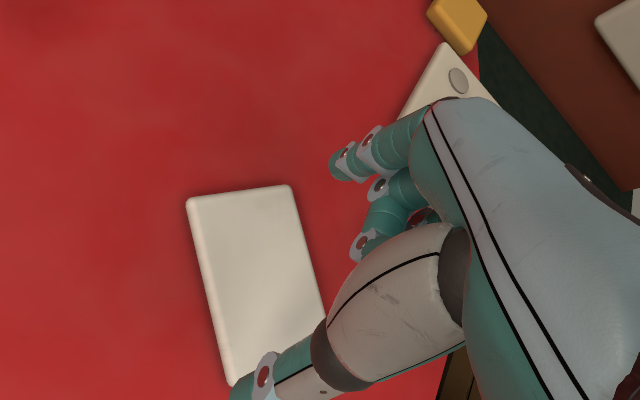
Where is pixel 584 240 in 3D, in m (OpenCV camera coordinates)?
(0.045, 0.007, 0.076)

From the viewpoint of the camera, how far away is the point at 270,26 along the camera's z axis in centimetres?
27.8

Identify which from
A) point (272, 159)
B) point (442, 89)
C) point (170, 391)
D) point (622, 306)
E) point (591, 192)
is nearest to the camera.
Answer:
point (622, 306)

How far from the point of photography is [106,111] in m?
0.21

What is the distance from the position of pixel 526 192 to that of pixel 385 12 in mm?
293

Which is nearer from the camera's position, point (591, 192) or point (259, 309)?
point (591, 192)

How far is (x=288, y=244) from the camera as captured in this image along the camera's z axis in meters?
0.23

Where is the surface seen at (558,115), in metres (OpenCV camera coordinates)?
(1.159, -0.411, 2.191)

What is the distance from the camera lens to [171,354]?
0.643 ft

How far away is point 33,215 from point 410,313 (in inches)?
6.26

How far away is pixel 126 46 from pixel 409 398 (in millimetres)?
244

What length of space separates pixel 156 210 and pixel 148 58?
79mm

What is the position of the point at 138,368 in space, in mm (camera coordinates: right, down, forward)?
(-75, 70, 187)

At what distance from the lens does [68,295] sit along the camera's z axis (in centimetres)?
18.0

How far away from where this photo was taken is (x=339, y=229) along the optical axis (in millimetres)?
266

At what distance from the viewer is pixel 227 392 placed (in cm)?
20.5

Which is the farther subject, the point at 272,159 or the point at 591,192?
the point at 272,159

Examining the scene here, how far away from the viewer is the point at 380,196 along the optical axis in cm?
18.1

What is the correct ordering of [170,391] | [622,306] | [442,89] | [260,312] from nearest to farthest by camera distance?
[622,306]
[170,391]
[260,312]
[442,89]

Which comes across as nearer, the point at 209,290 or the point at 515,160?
the point at 515,160

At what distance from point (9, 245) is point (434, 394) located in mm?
236

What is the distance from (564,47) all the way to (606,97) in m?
0.32

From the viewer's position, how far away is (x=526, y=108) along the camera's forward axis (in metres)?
2.03
